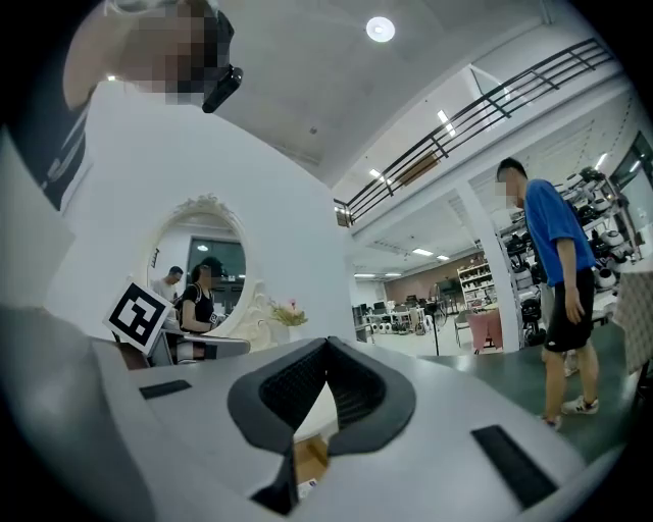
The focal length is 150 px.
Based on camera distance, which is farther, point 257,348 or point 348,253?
point 348,253

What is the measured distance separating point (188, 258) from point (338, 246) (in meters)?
0.912

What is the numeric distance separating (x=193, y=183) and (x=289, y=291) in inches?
30.28

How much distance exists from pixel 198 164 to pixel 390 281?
5.509m

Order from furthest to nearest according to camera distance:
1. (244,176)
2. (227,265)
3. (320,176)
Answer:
(320,176), (244,176), (227,265)

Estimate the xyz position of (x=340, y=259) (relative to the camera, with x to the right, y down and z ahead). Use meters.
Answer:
(0.091, -0.018, 1.083)

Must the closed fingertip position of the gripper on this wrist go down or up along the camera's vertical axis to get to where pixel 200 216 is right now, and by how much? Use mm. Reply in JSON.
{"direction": "up", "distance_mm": 277}

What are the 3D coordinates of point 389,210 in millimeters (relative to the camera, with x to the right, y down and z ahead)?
(1151, -962, 2684)

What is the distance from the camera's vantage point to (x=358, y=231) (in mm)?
3440

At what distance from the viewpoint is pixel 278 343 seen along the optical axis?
0.637 meters

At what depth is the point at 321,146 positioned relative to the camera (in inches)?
149.89

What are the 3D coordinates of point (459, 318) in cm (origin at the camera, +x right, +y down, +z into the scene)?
(248.7, 106.7, 228.4)

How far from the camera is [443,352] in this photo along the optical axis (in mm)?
2130

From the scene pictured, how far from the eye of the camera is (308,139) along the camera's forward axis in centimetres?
354.2

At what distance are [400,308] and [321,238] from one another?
4.392m

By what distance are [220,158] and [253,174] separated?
23.6 centimetres

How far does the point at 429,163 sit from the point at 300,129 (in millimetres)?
3176

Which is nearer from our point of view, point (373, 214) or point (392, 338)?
point (373, 214)

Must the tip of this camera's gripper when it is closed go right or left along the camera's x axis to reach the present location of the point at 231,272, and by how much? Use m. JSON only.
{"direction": "left", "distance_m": 0.462}

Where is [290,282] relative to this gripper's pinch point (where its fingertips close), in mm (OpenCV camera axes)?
(-185, 55, 675)

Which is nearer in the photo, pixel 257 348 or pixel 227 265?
pixel 257 348

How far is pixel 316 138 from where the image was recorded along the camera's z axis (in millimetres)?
3536

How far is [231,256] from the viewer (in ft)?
2.282

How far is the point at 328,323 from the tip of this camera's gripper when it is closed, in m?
0.791

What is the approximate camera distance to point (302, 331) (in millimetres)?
723

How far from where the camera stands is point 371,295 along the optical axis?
4765 mm

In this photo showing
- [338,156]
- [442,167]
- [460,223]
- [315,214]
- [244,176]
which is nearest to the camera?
[244,176]
